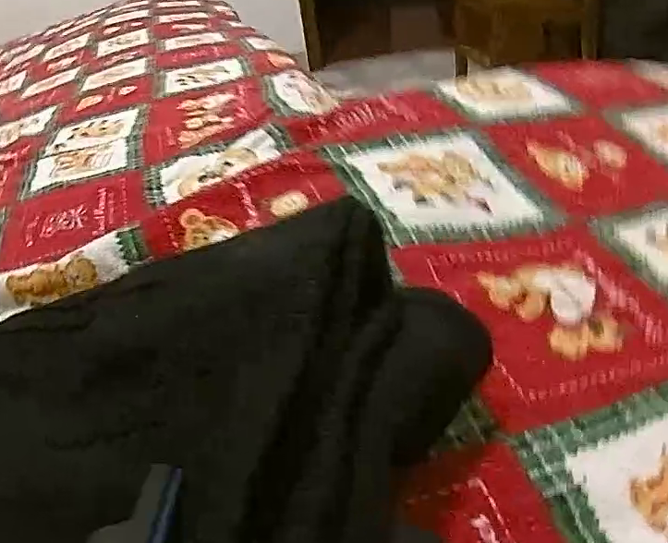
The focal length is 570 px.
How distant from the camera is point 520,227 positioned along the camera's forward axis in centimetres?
24.1

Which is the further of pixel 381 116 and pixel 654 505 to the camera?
pixel 381 116

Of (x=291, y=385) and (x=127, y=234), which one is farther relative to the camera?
(x=127, y=234)

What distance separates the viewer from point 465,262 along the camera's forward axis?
8.62 inches

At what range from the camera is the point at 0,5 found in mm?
1835

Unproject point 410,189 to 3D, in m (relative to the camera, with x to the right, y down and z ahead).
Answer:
(0.036, -0.038, 0.263)

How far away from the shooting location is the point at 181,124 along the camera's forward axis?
42.3cm

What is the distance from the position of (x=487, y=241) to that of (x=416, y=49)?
9.143ft

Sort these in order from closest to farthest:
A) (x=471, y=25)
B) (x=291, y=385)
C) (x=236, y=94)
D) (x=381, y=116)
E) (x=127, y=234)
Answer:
(x=291, y=385) → (x=127, y=234) → (x=381, y=116) → (x=236, y=94) → (x=471, y=25)

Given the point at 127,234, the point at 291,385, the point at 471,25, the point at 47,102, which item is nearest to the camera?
the point at 291,385

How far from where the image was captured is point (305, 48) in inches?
96.70

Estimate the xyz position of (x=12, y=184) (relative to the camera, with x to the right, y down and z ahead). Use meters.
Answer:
(-0.243, -0.073, 0.382)

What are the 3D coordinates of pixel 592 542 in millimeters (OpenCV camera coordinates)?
(66, 64, 119)

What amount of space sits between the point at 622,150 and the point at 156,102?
1.256 ft

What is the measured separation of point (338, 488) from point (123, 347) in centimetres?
8.1

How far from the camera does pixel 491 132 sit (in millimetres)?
315

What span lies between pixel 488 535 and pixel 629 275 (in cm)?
13.6

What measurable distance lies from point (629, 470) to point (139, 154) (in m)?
0.36

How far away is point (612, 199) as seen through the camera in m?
0.26

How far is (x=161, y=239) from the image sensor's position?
10.26 inches

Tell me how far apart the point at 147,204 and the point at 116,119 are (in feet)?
0.63

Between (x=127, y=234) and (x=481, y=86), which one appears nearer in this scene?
(x=127, y=234)

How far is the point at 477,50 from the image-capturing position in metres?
1.82
